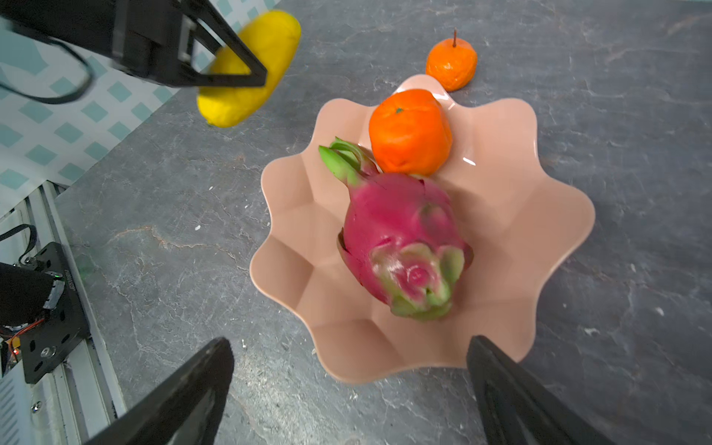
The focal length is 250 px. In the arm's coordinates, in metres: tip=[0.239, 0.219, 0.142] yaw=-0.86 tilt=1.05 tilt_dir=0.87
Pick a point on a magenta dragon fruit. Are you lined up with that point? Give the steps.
Magenta dragon fruit: pixel (404, 251)
Going straight down, the gripper lands at: (378, 363)
Gap right in the picture ≈ 0.025 m
Gap up in the picture ≈ 0.051 m
Picture right, in the arm's axes = (cos(yaw), sin(yaw)) = (cos(-0.86), sin(-0.86)) = (0.652, -0.758)
Picture up, in the arm's axes = (-sin(yaw), cos(yaw)) = (0.758, 0.652)
Move = gap right × picture right + gap up × picture up = 0.025 × (0.652, -0.758) + 0.051 × (0.758, 0.652) = (0.055, 0.014) m
Target = tip + move = (0.239, 0.219) + (0.055, 0.014) = (0.294, 0.233) m
Length of the move = √(0.055² + 0.014²) = 0.057 m
Lined up (within 0.02 m)? 0.057 ≥ 0.02, so no
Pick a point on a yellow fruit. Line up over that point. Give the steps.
Yellow fruit: pixel (270, 36)
Going straight down, the gripper lands at: (378, 363)
Gap right in the picture ≈ -0.070 m
Gap up in the picture ≈ 0.244 m
Picture right, in the arm's axes = (cos(yaw), sin(yaw)) = (cos(-0.86), sin(-0.86)) = (0.652, -0.758)
Picture up, in the arm's axes = (-sin(yaw), cos(yaw)) = (0.758, 0.652)
Move = gap right × picture right + gap up × picture up = -0.070 × (0.652, -0.758) + 0.244 × (0.758, 0.652) = (0.139, 0.212) m
Target = tip + move = (0.239, 0.219) + (0.139, 0.212) = (0.378, 0.431) m
Length of the move = √(0.139² + 0.212²) = 0.254 m
Already lined up (within 0.02 m)? 0.254 ≥ 0.02, so no
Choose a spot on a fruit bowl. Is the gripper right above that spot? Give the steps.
Fruit bowl: pixel (525, 217)
Going straight down, the gripper lands at: (378, 363)
Gap right in the picture ≈ 0.116 m
Gap up in the picture ≈ 0.089 m
Picture right, in the arm's axes = (cos(yaw), sin(yaw)) = (cos(-0.86), sin(-0.86)) = (0.652, -0.758)
Picture up, in the arm's axes = (-sin(yaw), cos(yaw)) = (0.758, 0.652)
Move = gap right × picture right + gap up × picture up = 0.116 × (0.652, -0.758) + 0.089 × (0.758, 0.652) = (0.143, -0.030) m
Target = tip + move = (0.239, 0.219) + (0.143, -0.030) = (0.382, 0.189) m
Length of the move = √(0.143² + (-0.030)²) = 0.146 m
Lined up (within 0.02 m)? 0.146 ≥ 0.02, so no
